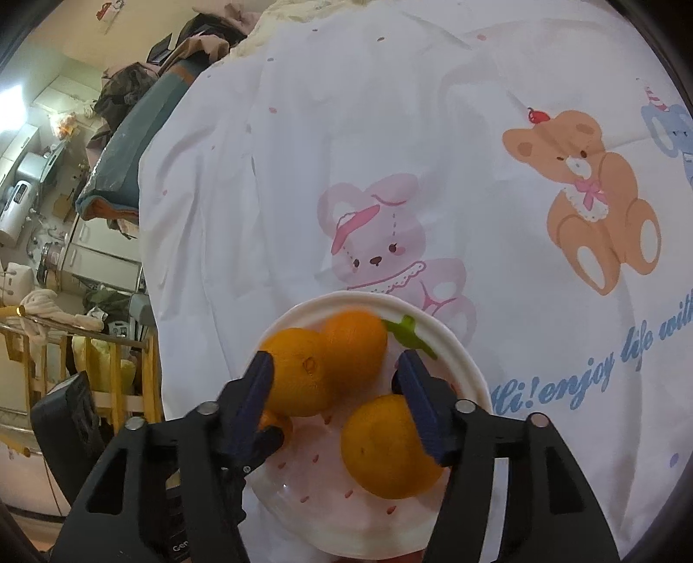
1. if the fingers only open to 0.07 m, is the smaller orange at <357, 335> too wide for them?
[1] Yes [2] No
2
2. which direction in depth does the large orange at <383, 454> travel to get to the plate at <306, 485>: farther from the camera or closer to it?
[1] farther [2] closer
1
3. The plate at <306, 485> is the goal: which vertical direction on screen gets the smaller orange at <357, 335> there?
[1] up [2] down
2
